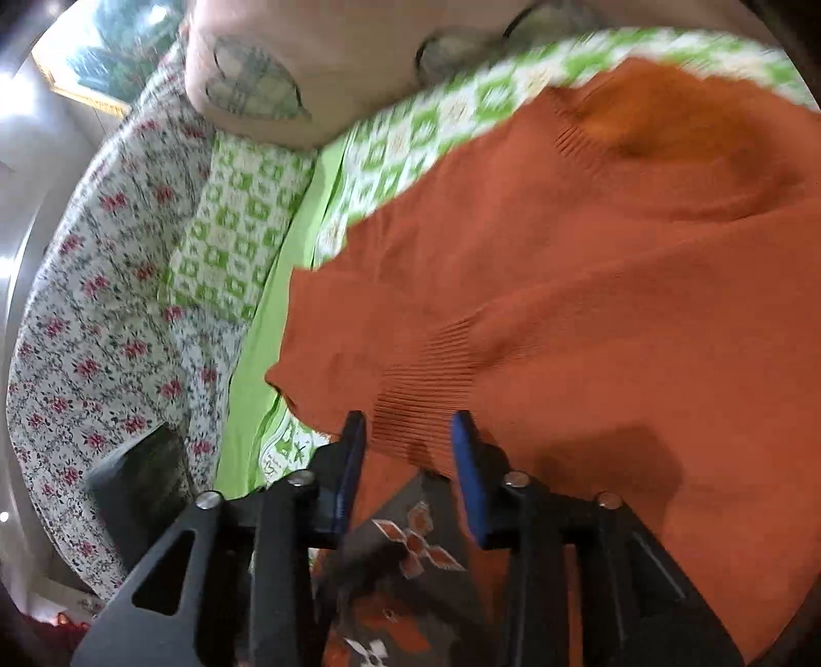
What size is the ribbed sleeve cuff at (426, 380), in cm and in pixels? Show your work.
Real size ≈ 7.5 cm
Edges: (410, 462), (436, 330)
Size in pixels = sqrt((436 - 410)^2 + (462 - 330)^2) = 135 px
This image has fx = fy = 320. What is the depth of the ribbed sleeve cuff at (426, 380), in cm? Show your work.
Distance from the camera = focal length * real size / size in pixels = 320 * 7.5 / 135 = 17.8 cm
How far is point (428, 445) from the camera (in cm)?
15.8
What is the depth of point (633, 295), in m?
0.096
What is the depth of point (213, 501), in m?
0.064
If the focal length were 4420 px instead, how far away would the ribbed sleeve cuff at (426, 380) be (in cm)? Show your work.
Distance from the camera = focal length * real size / size in pixels = 4420 * 7.5 / 135 = 245.6 cm
